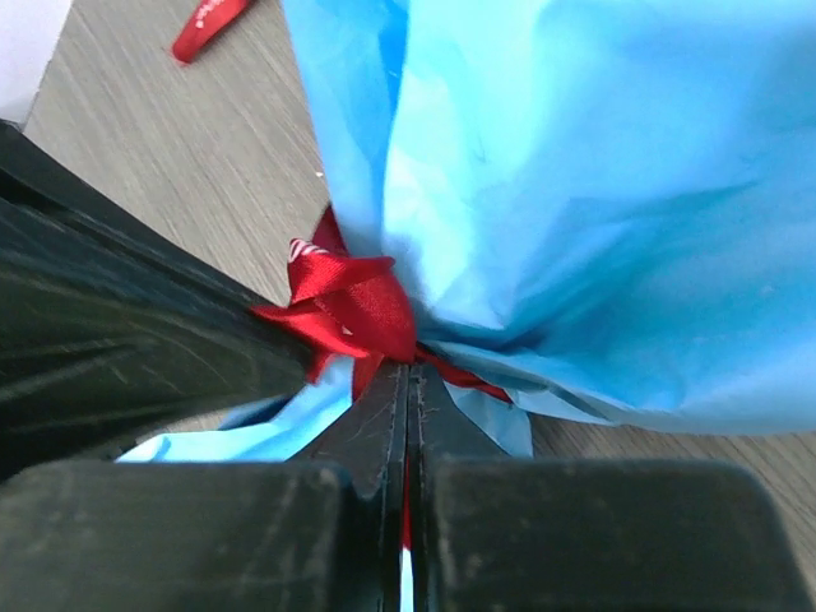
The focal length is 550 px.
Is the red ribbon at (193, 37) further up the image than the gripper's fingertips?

Yes.

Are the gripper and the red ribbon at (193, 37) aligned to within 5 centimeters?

No.

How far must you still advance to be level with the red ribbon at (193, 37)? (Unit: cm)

21.0 centimeters.

